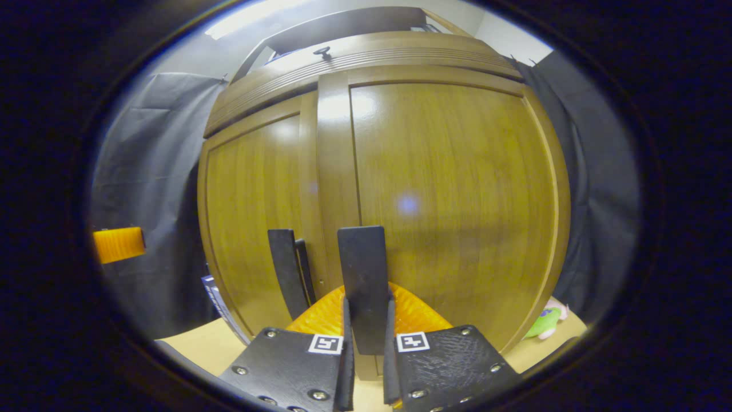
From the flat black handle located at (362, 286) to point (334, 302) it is 2.4 cm.
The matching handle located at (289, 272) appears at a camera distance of 15.0 cm.
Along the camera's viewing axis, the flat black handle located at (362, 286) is 11.5 cm out.
